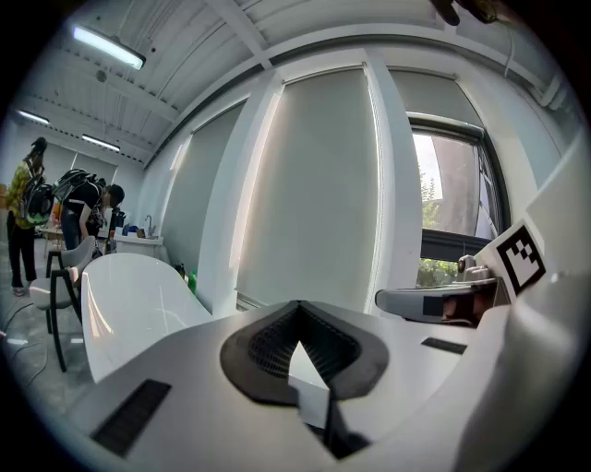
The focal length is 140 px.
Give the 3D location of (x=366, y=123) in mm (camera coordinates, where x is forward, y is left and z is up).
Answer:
(648, -413, 664)

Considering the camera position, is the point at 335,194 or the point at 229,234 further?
the point at 229,234

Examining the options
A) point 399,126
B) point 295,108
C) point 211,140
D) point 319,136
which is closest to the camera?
point 399,126

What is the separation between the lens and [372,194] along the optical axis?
1.965ft

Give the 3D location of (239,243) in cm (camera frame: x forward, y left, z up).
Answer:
(86.4, 37.0, -6.3)

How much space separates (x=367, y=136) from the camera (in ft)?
2.095

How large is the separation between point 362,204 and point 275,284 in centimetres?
60.8

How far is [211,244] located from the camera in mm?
768

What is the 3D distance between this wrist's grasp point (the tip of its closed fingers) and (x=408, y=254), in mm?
416

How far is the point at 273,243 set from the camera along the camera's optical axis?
774 millimetres

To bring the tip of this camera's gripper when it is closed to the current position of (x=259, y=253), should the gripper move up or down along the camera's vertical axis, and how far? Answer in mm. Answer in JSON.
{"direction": "down", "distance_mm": 65}

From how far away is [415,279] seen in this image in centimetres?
33.9

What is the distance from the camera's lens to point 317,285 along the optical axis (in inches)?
25.25

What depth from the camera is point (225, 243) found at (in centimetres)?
78.1

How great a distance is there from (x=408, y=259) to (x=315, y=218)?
44.7 centimetres

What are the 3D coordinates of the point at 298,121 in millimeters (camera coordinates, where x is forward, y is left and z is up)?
(840, -14, 815)

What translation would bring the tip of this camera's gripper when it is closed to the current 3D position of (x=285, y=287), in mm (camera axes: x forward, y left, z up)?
(597, 66, -228)

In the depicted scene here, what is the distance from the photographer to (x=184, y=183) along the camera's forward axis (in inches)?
56.77

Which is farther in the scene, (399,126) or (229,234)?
(229,234)

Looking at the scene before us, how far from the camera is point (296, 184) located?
2.510ft

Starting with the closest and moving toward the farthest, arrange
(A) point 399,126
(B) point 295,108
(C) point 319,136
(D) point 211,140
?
(A) point 399,126 < (C) point 319,136 < (B) point 295,108 < (D) point 211,140

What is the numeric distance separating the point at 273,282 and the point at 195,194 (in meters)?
1.306

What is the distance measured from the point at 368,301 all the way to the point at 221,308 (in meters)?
0.847

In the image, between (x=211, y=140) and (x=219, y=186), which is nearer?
(x=219, y=186)

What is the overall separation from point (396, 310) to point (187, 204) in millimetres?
1840

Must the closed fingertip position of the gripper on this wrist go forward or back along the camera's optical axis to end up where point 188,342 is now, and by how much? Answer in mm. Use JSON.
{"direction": "back", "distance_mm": 64}

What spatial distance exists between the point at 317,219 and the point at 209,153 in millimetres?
1538
